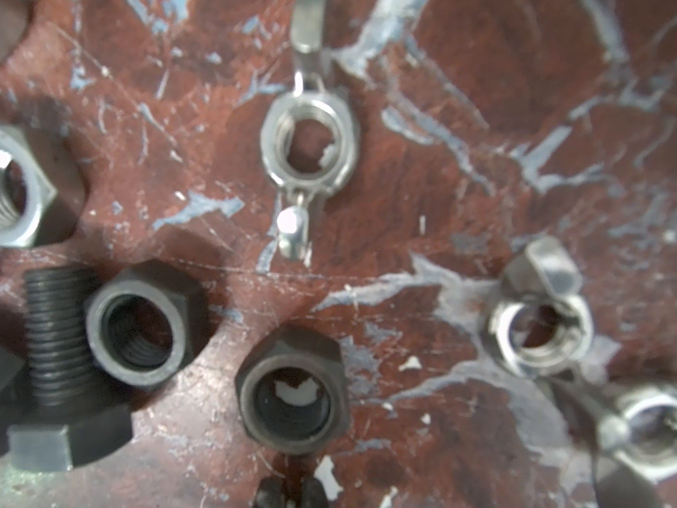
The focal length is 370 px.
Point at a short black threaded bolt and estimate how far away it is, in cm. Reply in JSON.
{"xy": [66, 374], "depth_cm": 7.9}
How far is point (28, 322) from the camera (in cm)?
7.9
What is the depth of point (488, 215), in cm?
7.7
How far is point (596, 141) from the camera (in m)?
0.071
